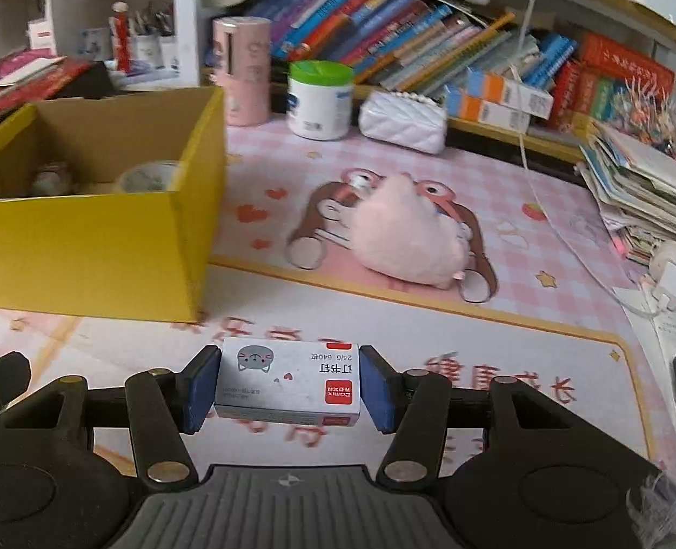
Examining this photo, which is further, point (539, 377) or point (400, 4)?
point (400, 4)

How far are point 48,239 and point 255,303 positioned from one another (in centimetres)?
16.7

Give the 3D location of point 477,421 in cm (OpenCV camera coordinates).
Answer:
(3.4, 3.5, 8.8)

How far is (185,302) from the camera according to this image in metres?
0.275

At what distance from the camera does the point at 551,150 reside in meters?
0.580

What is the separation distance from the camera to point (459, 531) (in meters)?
0.046

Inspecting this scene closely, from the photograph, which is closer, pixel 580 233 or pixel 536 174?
pixel 580 233

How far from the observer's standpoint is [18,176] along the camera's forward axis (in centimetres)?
32.4

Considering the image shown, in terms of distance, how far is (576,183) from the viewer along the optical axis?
59.3 cm

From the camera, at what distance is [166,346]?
0.273m

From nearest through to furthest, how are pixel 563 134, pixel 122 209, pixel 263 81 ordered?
pixel 122 209 → pixel 263 81 → pixel 563 134

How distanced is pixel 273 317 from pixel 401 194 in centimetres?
14.2

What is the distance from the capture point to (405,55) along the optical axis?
60.2 cm

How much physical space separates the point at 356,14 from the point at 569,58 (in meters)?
0.379

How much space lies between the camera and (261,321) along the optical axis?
0.304 metres

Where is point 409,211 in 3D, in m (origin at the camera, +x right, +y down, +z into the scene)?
(0.057, -0.049, 0.316)

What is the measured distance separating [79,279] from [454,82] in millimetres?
612

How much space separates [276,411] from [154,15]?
98.1cm

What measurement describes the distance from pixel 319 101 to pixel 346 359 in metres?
0.451

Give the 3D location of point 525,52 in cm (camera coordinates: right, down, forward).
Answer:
(32.6, -36.0, 54.7)

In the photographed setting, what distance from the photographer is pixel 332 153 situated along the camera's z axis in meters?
0.525

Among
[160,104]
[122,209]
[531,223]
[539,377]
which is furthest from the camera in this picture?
[531,223]

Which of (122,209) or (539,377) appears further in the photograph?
(539,377)
